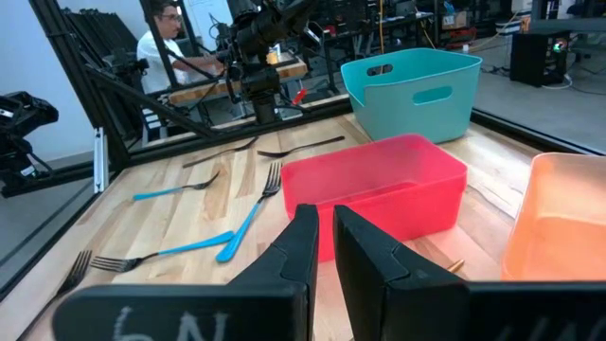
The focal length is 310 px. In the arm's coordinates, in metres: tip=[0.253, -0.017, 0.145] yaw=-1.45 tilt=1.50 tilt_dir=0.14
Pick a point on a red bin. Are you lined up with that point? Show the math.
Red bin: at (380, 185)
Where the gripper would land if it went straight down: below the image
Error right in the image: about 0.067 m
Error up in the image: about 0.283 m
Image right, in the arm's axes = (cos(yaw), sin(yaw)) = (cos(-1.45), sin(-1.45)) = (0.121, -0.993)
Image up, in the arm's axes = (-sin(yaw), cos(yaw)) = (0.993, 0.121)
Move = error right * image right + error up * image up = 0.067 * (0.121, -0.993) + 0.283 * (0.993, 0.121) = (0.289, -0.032) m
New position = tip + move = (0.253, -0.017) + (0.289, -0.032) = (0.542, -0.049) m
Distance to move = sqrt(0.289^2 + (-0.032)^2) = 0.291 m
Lined up (within 0.02 m)? 0.291 >= 0.02, so no
